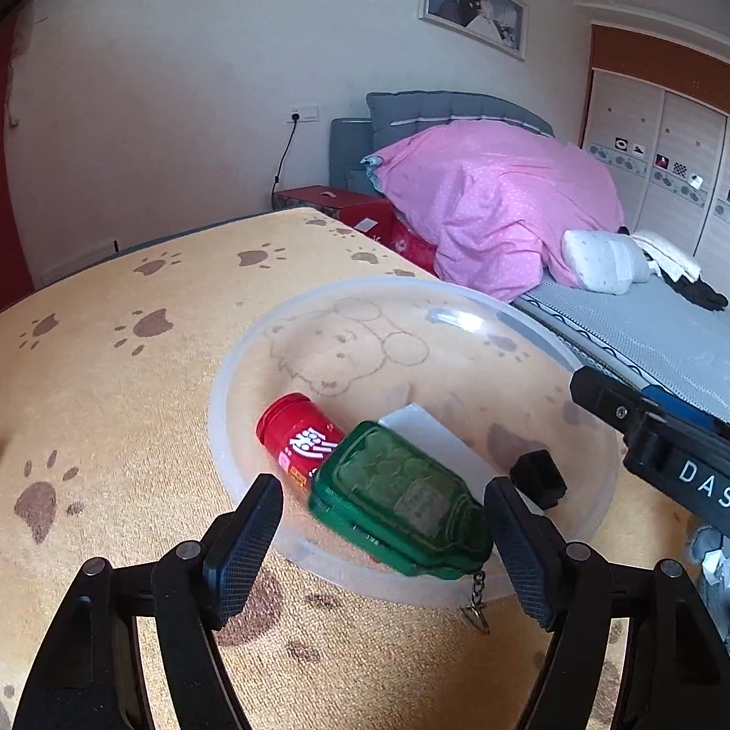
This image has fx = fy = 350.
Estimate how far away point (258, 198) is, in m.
1.410
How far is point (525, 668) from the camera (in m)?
0.106
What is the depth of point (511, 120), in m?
1.697
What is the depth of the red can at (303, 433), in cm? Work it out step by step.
True size ≈ 3.1 cm
Endpoints: (276, 461), (323, 414)
Size in pixels = √((323 − 276)² + (461 − 414)²) = 66 px
Depth = focal length × true size ÷ size in pixels = 350 × 3.1 ÷ 66 = 16.4 cm
